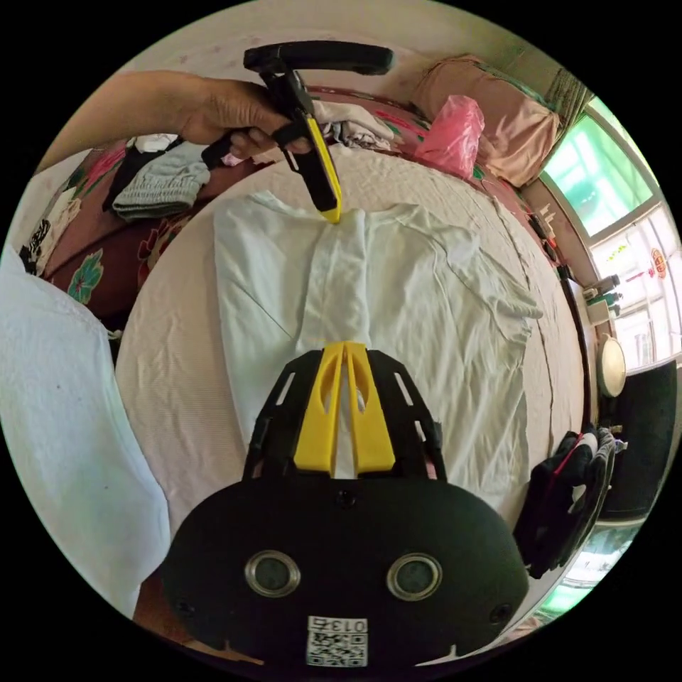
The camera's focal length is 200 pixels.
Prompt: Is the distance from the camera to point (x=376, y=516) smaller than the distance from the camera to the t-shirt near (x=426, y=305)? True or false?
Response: True.

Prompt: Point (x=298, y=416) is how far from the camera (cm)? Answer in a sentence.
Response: The camera is separated from point (x=298, y=416) by 7.4cm.

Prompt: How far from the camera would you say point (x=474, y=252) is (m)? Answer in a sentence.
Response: Point (x=474, y=252) is at a depth of 0.294m.

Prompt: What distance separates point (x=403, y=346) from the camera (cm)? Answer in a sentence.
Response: Point (x=403, y=346) has a depth from the camera of 21.4cm.

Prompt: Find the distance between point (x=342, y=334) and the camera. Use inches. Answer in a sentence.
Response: Point (x=342, y=334) is at a depth of 7.6in.

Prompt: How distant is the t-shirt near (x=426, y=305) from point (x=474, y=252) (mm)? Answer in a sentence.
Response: A string stretched from point (x=474, y=252) to the t-shirt near (x=426, y=305) would measure 194mm.

